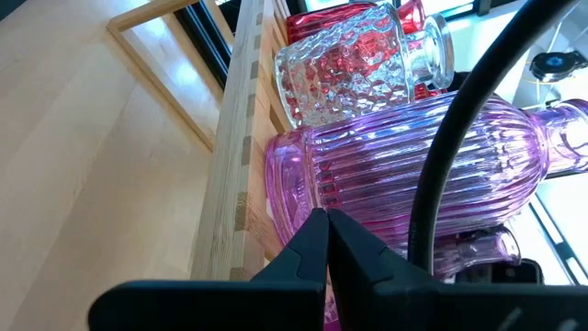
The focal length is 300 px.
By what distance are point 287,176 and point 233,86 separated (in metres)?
0.057

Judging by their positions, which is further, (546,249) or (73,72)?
(546,249)

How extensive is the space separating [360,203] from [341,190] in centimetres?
1.0

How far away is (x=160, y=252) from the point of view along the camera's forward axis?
0.946 ft

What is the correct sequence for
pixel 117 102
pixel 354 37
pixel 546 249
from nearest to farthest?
pixel 354 37
pixel 117 102
pixel 546 249

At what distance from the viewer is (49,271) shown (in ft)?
0.624

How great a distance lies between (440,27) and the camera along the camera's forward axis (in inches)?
7.12

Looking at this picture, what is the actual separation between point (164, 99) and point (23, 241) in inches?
8.19

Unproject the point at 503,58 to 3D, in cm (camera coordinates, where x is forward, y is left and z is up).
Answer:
(7.2, -5.1, 2.7)

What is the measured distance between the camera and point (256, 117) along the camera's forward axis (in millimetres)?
135

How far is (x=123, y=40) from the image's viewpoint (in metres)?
0.297

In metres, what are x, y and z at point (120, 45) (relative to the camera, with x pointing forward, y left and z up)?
(0.295, 0.177, 0.123)

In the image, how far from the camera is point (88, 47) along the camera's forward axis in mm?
256

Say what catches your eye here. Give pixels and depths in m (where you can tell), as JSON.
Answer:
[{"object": "clear bubbled vase", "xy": [358, 69]}, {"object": "ribbed pink vase", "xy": [413, 166], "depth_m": 0.131}]

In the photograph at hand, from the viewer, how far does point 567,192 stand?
9.277ft

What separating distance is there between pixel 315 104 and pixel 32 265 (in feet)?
0.659

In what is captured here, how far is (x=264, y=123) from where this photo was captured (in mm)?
142

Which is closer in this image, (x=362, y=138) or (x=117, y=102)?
(x=362, y=138)
